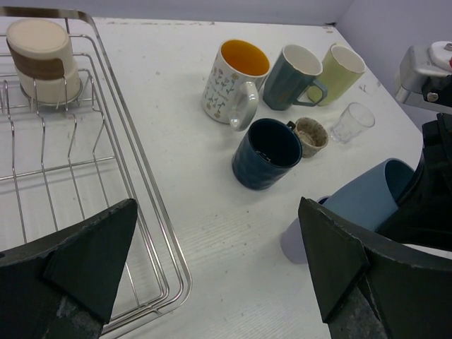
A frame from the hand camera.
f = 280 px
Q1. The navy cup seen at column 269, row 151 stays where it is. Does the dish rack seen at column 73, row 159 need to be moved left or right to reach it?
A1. right

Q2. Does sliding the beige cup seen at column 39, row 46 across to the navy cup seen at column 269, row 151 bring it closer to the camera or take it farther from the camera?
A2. farther

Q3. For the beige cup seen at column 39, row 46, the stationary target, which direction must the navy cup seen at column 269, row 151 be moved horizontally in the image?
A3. left

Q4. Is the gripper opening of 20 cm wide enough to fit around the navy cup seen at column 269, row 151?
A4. yes

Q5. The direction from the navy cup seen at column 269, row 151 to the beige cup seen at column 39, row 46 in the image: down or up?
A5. up

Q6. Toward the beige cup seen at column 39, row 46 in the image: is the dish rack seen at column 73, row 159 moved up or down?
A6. up

